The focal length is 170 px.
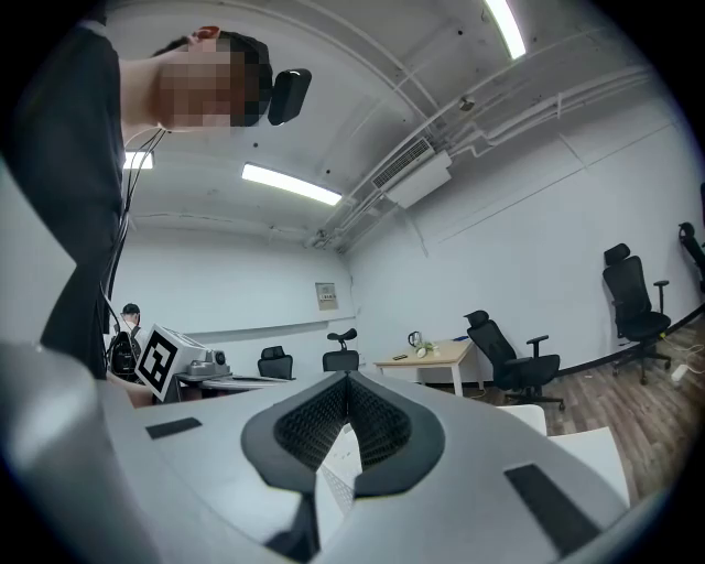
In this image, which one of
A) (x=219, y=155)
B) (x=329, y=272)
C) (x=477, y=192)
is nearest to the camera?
(x=219, y=155)

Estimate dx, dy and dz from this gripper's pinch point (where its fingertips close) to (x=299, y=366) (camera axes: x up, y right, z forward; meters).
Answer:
(-1.230, -0.831, 2.519)

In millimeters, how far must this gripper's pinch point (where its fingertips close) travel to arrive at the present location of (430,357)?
1715

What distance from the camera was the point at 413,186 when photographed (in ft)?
6.543

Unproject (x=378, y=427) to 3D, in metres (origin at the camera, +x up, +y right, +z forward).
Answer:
(-0.077, 0.017, 0.077)

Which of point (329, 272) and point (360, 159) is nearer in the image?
point (360, 159)

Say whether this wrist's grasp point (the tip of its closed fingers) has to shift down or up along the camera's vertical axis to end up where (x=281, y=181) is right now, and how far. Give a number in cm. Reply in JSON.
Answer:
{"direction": "up", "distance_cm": 126.2}

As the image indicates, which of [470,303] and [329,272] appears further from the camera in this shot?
[329,272]

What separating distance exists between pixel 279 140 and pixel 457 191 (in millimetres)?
2482

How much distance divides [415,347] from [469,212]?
6.533 feet

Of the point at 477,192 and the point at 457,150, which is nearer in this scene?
the point at 457,150

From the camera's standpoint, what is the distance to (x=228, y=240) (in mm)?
2427

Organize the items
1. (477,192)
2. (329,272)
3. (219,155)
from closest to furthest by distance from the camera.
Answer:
1. (219,155)
2. (477,192)
3. (329,272)

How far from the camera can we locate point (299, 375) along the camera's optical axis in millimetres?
2578

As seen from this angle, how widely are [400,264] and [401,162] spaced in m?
1.578

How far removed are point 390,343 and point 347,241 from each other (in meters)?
2.339

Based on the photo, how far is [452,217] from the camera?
2.067 m

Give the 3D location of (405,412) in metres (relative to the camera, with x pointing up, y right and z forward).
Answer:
(-0.058, 0.027, 0.067)

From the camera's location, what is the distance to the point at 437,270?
7.459 ft

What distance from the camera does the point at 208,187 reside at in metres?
1.740

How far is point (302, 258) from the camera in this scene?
127.63 inches

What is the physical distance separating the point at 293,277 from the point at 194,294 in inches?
65.28

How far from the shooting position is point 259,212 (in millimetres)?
2467

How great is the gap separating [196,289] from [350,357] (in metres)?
2.372

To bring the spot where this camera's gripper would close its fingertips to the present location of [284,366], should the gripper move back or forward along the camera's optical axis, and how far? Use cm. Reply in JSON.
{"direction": "forward", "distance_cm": 201.7}

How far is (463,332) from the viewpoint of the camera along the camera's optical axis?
1.969m

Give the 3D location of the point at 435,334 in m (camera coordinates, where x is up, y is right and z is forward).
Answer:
(-0.654, 1.286, 2.277)
